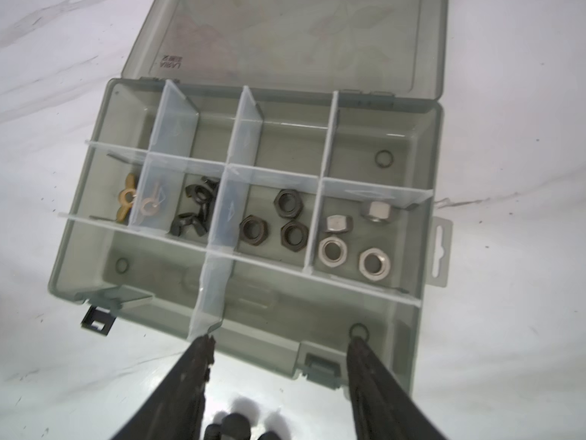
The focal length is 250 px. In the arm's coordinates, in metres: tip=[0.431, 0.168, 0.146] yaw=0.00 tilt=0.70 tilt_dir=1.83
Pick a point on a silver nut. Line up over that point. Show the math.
Silver nut: pixel (374, 263)
Going straight down, the gripper lands at: (306, 301)
Gap right in the picture ≈ 0.057 m
Gap up in the picture ≈ 0.030 m
Picture right, in the arm's axes = (cos(yaw), sin(yaw)) = (cos(0.00), sin(0.00)) = (1.000, 0.000)
Picture up, in the arm's axes = (-sin(yaw), cos(yaw)) = (0.000, 1.000)
Move = gap right · picture right + gap up · picture up = 0.057 · (1.000, 0.000) + 0.030 · (0.000, 1.000) = (0.057, 0.030) m
Target = tip + move = (0.431, 0.168) + (0.057, 0.030) = (0.488, 0.198) m
Distance to move = √(0.057² + 0.030²) = 0.064 m
Lined up before moving (within 0.02 m)? 0.064 ≥ 0.02, so no
